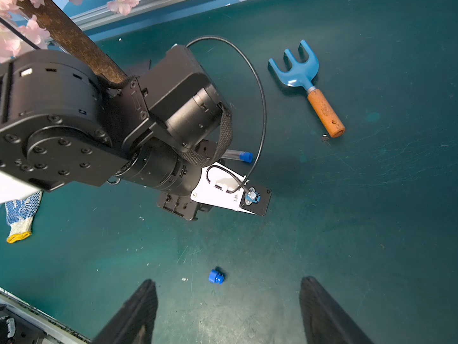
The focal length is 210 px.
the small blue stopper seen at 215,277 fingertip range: 0.242 metres
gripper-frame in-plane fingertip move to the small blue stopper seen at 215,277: 0.014 metres to the left, then 0.184 metres down
